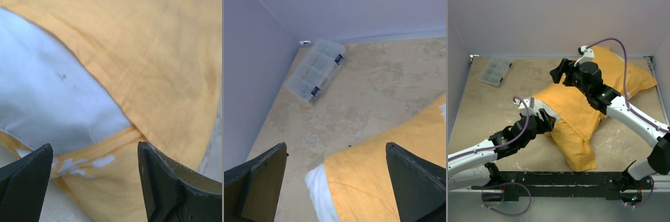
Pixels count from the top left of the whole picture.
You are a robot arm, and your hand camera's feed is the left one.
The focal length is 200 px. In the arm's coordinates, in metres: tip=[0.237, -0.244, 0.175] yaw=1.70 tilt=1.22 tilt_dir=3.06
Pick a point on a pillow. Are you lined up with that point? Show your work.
Pillow: at (1, 78)
Spot straight below the gripper: (74, 151)
Gap right in the picture ~ -0.069 m
Gap up in the picture ~ 0.048 m
Picture right, in the arm's axes = (cos(yaw), sin(yaw)) = (cos(1.70), sin(1.70)) = (-0.129, 0.992)
Picture up, in the arm's axes = (-sin(yaw), cos(yaw)) = (-0.992, -0.129)
Move = gap right * picture right + gap up * picture up = -0.069 * (-0.129, 0.992) + 0.048 * (-0.992, -0.129) = (-0.039, -0.075) m
Target = tip + move = (0.237, -0.244) + (-0.039, -0.075) = (0.198, -0.319) m
Distance to move = sqrt((-0.039)**2 + (-0.075)**2) = 0.085 m
Lined up (within 0.02 m)? 0.085 >= 0.02, so no
